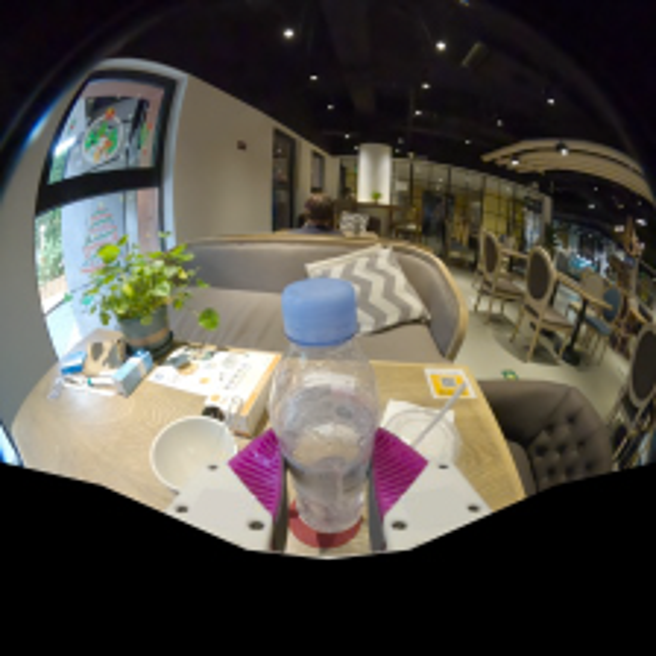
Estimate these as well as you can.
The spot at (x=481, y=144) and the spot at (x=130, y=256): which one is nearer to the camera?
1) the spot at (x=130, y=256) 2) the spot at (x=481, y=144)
1)

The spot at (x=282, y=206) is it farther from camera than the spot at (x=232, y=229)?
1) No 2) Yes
2)

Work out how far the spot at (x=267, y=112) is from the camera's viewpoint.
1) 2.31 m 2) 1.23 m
1)

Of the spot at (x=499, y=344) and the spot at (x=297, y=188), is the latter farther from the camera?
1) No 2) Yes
2)

